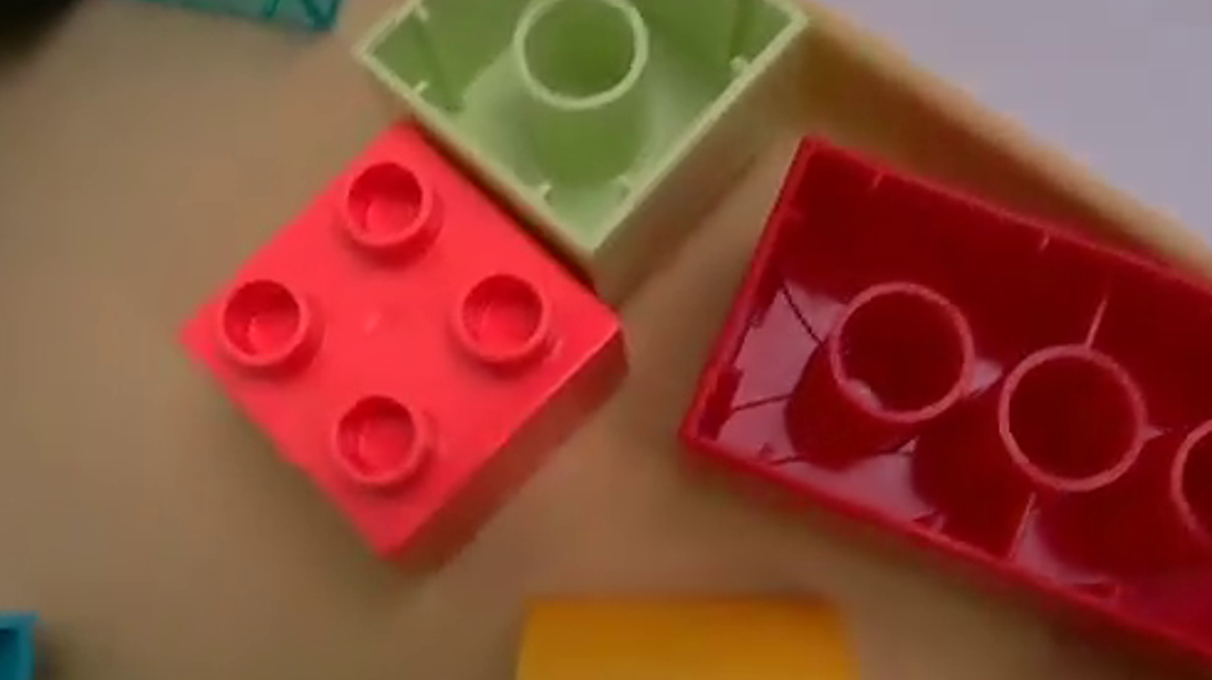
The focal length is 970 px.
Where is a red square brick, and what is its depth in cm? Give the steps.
Location: (399, 342)
Endpoints: (288, 224), (532, 469)
Span in pixels = sqrt((532 - 288)**2 + (469 - 224)**2) = 346 px
True span ~ 3.4 cm
Distance = focal length * true span / span in pixels = 970 * 3.4 / 346 = 9.5 cm
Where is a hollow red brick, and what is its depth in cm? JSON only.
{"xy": [1040, 416], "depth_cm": 9.4}
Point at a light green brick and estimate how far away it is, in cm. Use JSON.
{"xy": [582, 70], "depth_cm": 10.2}
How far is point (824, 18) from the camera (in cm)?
10.5
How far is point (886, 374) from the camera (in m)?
0.097
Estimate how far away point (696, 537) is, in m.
0.109
